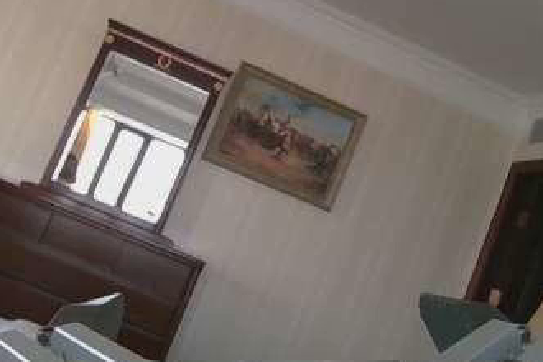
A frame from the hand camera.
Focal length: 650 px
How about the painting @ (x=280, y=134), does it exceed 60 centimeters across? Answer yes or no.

yes

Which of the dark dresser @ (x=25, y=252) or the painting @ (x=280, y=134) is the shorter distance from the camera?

the dark dresser

